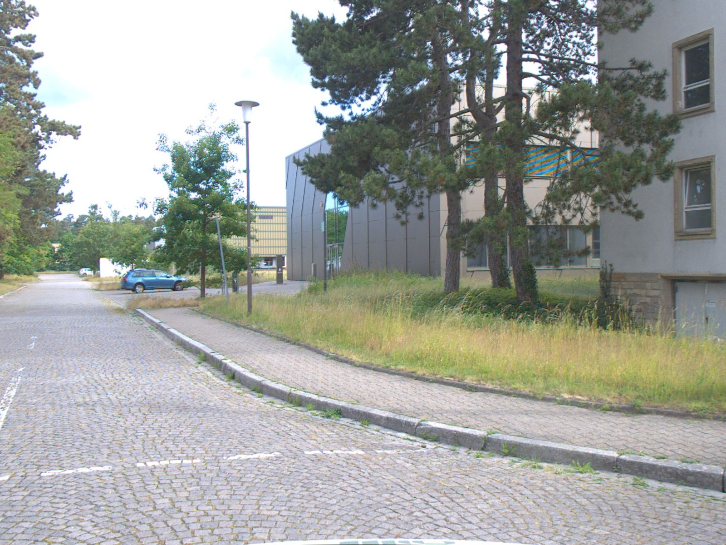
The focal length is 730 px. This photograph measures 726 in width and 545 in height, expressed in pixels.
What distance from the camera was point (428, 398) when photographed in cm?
857

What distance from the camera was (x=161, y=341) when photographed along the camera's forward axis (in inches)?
655

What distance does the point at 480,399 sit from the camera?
8448 millimetres

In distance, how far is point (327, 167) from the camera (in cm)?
2244

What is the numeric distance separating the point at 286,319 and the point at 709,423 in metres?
11.4

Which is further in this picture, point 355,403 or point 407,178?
point 407,178

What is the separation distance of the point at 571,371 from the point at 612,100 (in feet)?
35.2

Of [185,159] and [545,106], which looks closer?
[545,106]

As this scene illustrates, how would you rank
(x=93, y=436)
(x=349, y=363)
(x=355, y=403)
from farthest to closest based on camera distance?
1. (x=349, y=363)
2. (x=355, y=403)
3. (x=93, y=436)

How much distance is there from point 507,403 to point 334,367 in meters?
3.33

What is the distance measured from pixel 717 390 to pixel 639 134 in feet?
43.7

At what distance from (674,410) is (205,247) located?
2456cm

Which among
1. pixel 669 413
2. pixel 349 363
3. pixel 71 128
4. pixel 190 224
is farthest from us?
pixel 71 128

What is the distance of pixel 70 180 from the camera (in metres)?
66.9

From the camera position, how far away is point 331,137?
66.8 feet

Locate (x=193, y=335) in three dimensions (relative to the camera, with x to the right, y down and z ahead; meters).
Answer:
(-3.79, 1.35, 16.32)

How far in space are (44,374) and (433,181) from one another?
1047 cm

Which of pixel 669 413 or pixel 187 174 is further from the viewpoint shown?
pixel 187 174

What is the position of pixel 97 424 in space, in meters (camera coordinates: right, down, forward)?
(-2.68, 1.47, 7.40)

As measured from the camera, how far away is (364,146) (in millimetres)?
19937

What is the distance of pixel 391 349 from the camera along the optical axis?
11472 mm

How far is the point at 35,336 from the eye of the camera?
17242 mm

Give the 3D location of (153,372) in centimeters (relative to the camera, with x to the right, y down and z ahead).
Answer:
(-327, 148, 1140)
